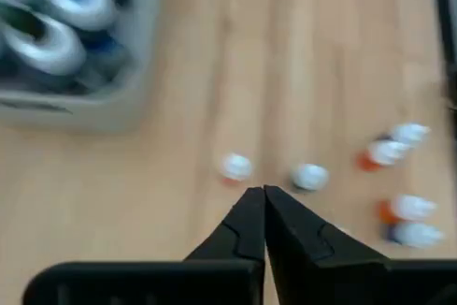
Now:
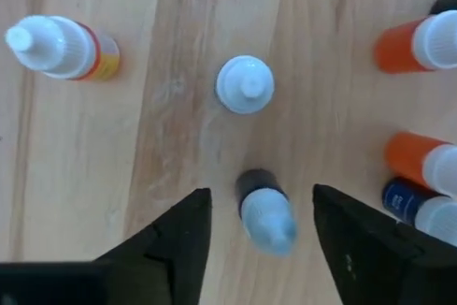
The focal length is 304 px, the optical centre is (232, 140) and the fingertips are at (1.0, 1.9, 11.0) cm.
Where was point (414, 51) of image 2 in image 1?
[373, 159]
